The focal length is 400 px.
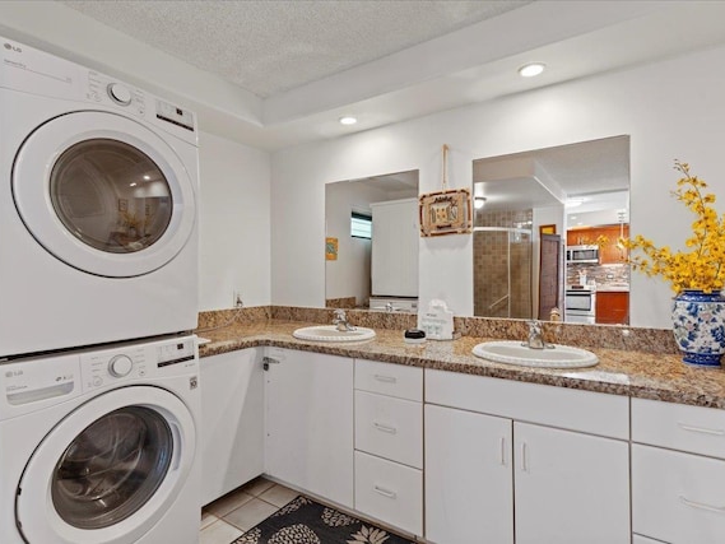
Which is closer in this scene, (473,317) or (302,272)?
(473,317)

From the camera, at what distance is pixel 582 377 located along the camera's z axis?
1334 mm

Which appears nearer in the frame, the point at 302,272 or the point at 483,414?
the point at 483,414

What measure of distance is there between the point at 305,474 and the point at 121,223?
4.90ft

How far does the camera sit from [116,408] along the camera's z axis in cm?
136

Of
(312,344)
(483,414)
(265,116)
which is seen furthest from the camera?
(265,116)

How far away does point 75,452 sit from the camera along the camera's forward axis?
134 cm

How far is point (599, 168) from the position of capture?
1.85 metres

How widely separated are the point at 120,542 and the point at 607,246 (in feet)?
7.35

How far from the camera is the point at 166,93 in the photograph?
2116 millimetres

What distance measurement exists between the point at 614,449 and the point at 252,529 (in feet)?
5.27

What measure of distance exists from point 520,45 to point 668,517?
5.94ft

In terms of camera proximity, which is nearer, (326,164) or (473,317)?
(473,317)

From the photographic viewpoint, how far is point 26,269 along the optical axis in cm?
119

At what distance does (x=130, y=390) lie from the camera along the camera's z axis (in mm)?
1395

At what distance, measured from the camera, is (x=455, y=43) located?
1.84 m

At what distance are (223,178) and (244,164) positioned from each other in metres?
0.22

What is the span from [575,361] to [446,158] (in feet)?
4.29

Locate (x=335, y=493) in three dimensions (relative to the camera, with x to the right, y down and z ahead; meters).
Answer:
(-0.13, 1.10, 1.98)

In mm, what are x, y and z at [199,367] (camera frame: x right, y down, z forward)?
(-716, 422, 1789)

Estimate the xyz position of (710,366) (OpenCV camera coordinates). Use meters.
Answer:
(1.29, 0.35, 1.42)

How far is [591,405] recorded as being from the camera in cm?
132

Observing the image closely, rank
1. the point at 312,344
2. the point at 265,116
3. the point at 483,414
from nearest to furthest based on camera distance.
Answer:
the point at 483,414, the point at 312,344, the point at 265,116
